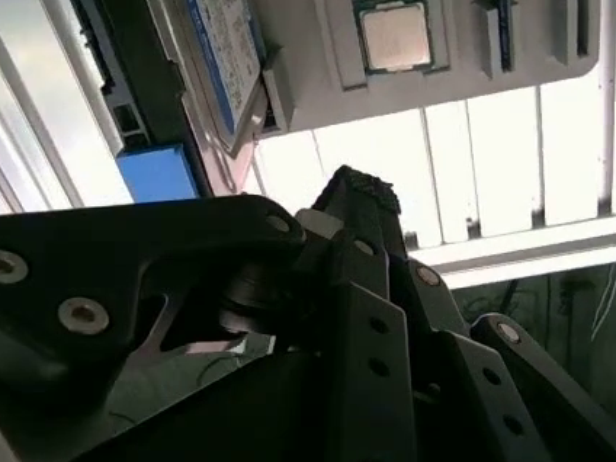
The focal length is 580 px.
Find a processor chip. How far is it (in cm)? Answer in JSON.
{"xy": [397, 38], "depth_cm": 28.5}
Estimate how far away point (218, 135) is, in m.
0.189
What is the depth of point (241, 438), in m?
0.072
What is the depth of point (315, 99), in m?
0.312
